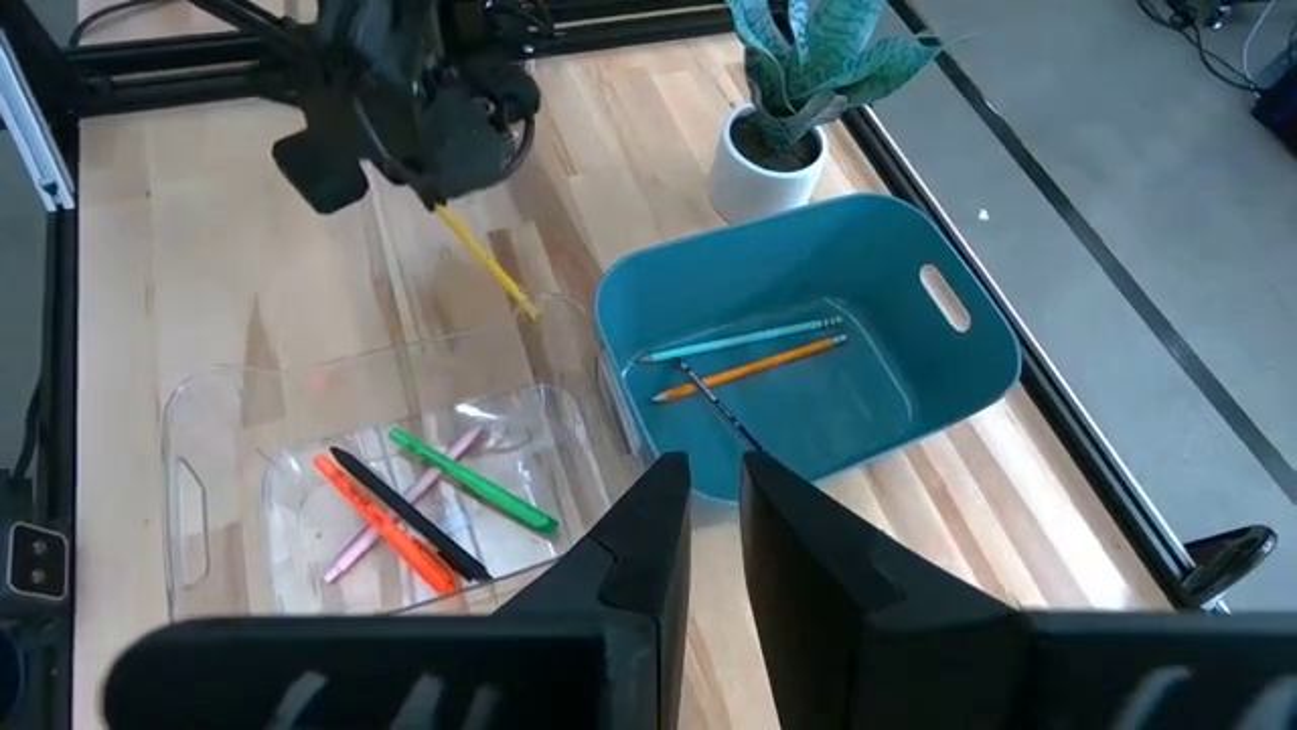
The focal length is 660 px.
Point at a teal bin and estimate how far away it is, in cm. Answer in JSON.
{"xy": [835, 260], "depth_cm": 55.8}
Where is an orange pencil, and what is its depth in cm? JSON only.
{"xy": [416, 554], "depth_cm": 44.8}
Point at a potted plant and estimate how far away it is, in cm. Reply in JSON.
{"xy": [817, 71], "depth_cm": 54.5}
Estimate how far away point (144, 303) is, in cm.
51.4
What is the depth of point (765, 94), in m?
0.546
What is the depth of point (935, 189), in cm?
197.0
